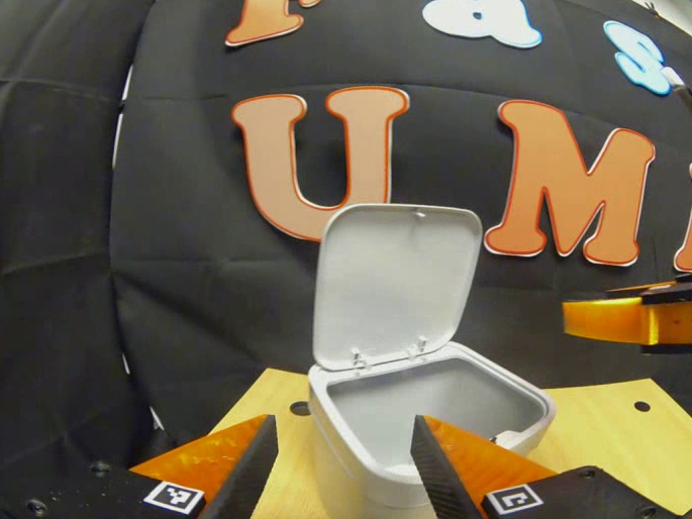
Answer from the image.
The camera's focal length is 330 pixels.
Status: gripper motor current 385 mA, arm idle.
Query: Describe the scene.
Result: A pale bin with its lid raised stands on a light wooden surface, with black and orange gripper fingers in front of it. Behind it hangs black fabric decorated with large orange letters, including a U and an M, and some light blue and white letters higher up. Another orange and black gripper part reaches in from the right.
Query: Along the viewing direction, how far away is the white bin near (394, 493)? Tell me briefly.
Result: It's about 193 millimetres away.
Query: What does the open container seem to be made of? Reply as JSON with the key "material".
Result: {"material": "plastic"}
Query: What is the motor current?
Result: The gripper motor current is 385 mA.
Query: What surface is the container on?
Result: A light wooden tabletop
